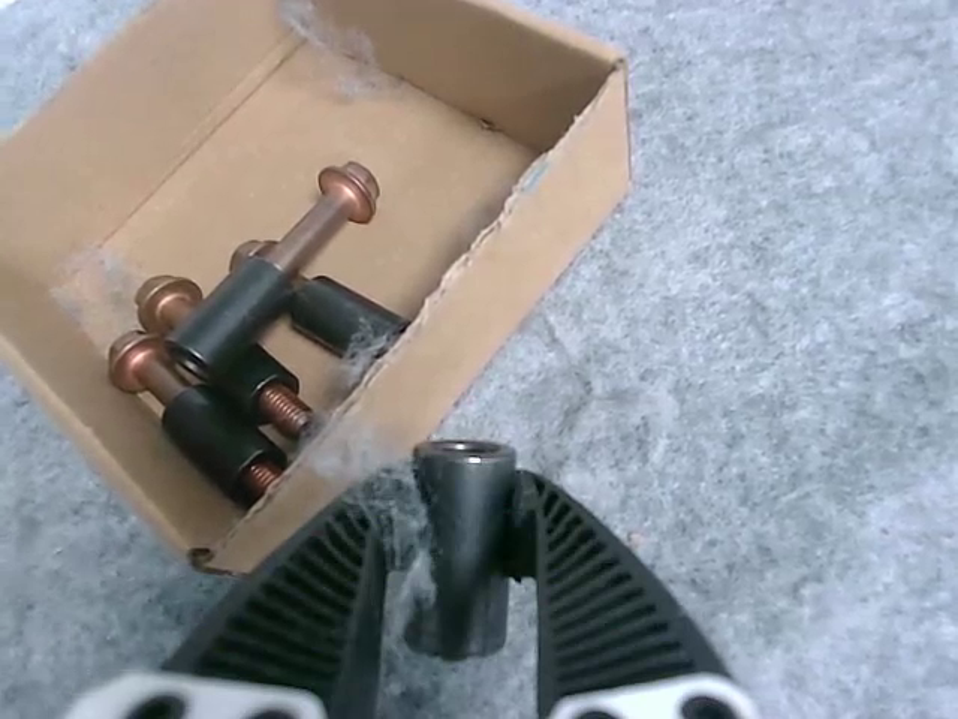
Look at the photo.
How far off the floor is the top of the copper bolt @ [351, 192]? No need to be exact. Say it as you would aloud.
Two centimetres.
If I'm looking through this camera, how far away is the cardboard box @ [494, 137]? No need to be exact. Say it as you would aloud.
Twenty-three centimetres.
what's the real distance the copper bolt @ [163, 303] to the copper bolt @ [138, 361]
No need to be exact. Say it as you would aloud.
Two centimetres.
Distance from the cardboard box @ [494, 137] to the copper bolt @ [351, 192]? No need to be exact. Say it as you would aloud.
Five centimetres.
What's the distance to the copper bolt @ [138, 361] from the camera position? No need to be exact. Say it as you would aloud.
Twenty-one centimetres.
